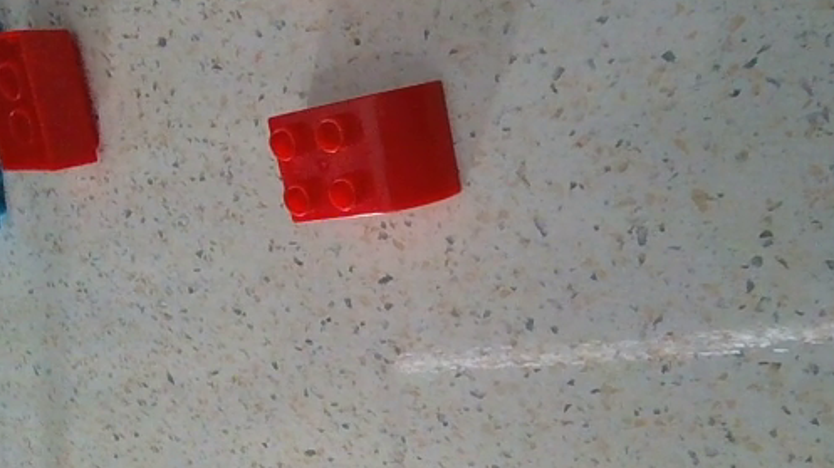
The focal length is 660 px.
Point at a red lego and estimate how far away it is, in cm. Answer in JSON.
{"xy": [375, 153], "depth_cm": 17.5}
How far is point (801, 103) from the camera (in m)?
0.143
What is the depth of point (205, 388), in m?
0.273
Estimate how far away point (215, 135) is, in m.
0.224
